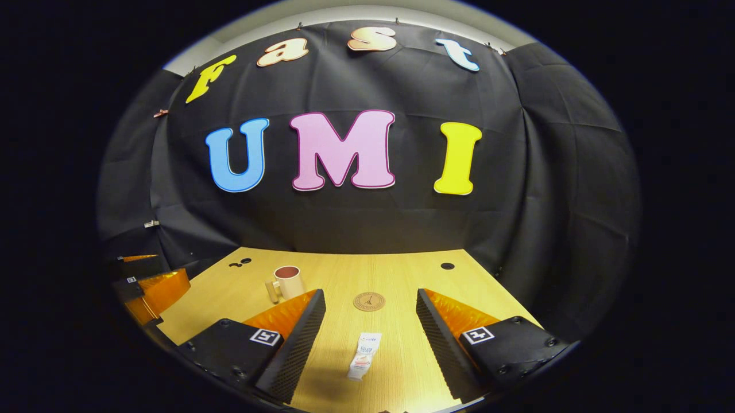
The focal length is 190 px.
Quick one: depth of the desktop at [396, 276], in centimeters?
It's 59.0 cm away.
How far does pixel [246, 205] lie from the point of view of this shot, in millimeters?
Pixel [246, 205] sits about 649 mm away.
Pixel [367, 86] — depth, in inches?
Close to 19.8 in.
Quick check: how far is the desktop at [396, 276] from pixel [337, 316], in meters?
Around 0.268 m, point to point.
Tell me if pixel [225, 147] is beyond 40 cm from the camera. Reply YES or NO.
YES
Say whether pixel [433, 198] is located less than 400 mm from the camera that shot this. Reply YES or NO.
NO
